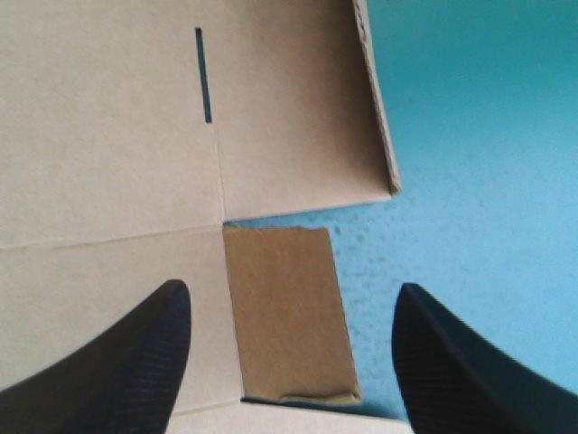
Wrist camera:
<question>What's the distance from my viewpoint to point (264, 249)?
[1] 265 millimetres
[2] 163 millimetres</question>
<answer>1</answer>
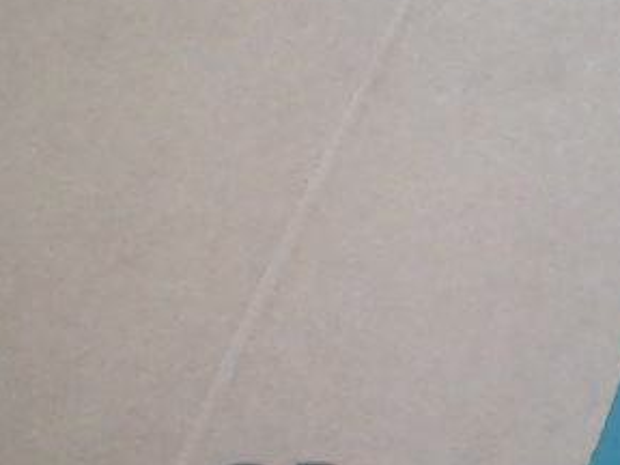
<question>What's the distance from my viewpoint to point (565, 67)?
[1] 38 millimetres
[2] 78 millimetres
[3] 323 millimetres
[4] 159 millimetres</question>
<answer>3</answer>
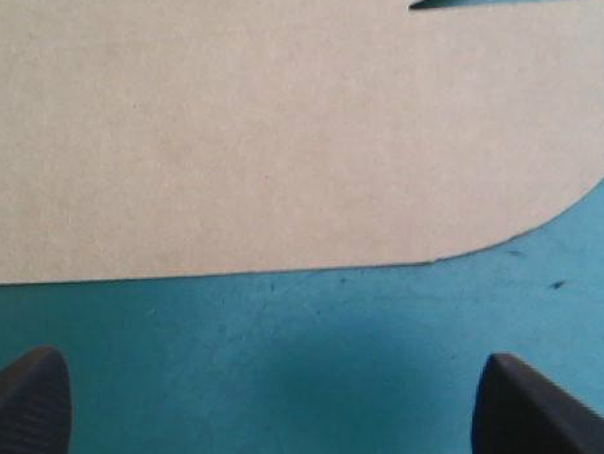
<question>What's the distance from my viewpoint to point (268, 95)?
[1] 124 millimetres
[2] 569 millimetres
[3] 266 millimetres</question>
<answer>3</answer>
